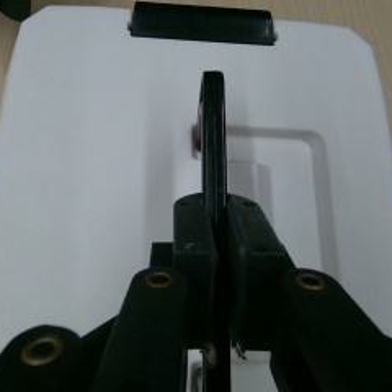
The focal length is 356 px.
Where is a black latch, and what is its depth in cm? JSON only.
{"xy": [201, 21], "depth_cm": 16.4}
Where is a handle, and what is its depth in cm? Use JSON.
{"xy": [213, 134], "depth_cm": 10.9}
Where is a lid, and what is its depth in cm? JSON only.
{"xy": [77, 164], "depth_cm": 13.4}
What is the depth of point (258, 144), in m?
0.158
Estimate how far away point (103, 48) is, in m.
0.160
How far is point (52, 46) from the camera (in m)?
0.158
